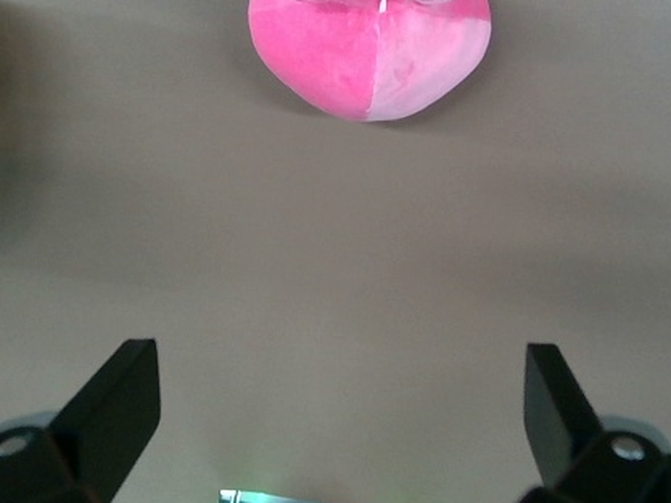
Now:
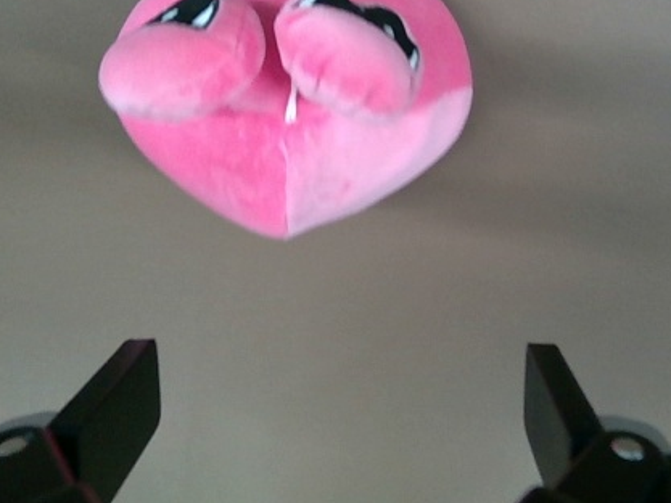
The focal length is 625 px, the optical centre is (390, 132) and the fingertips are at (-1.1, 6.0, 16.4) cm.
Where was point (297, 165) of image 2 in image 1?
[384, 41]
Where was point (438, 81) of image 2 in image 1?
[470, 6]
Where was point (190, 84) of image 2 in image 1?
out of view
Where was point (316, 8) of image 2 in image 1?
out of view
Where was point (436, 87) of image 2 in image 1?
[469, 10]
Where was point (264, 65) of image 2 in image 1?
out of view
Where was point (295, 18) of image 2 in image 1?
out of view
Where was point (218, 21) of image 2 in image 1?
out of view
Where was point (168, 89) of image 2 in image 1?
out of view
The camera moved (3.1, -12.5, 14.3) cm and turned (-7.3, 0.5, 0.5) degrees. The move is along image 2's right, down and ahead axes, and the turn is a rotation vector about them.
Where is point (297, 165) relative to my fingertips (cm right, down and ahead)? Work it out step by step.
Match in image 1: (384, 41)
Lens distortion: small
Corrected for the turn = (384, 41) rotated by (7.3, -0.5, -0.5) degrees = (377, -42)
Shift in y = -42 - 165 = -207 px
Pixels from centre = -42 - 132 = -174 px
Depth = (focal length * move down - pixels from centre * move ahead) / shift = (625 * (-12.5) - (-174) * 14.3) / (-207) = (-7812.5 - (-2488.2)) / (-207) = -5324.3 / (-207) = 25.7 cm
Right of the camera = (x - centre x) * depth / focal length = (297 - 390) * 25.7 / 625 = -3.8 cm
Down from the camera = (y - centre y) * depth / focal length = (165 - 132) * 25.7 / 625 = 1.4 cm
Offset = (right, down, depth) - fingertips = (-3.8, 1.4, 25.7) - (-1.1, 6.0, 16.4) = (-2.7, -4.6, 9.3) cm
Between the fingers? no
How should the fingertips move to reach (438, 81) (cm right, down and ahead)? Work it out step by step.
Match in image 1: (470, 6)
Lens distortion: small
Corrected for the turn = (470, 6) rotated by (7.3, -0.5, -0.5) degrees = (466, -80)
Shift in y = -80 - 81 = -161 px
Pixels from centre = -80 - 132 = -212 px
Depth = (focal length * move down - pixels from centre * move ahead) / shift = (625 * (-12.5) - (-212) * 14.3) / (-161) = (-7812.5 - (-3031.6)) / (-161) = -4780.9 / (-161) = 29.7 cm
Right of the camera = (x - centre x) * depth / focal length = (438 - 390) * 29.7 / 625 = 2.3 cm
Down from the camera = (y - centre y) * depth / focal length = (81 - 132) * 29.7 / 625 = -2.4 cm
Offset = (right, down, depth) - fingertips = (2.3, -2.4, 29.7) - (-1.1, 6.0, 16.4) = (3.4, -8.4, 13.3) cm
Between the fingers? no
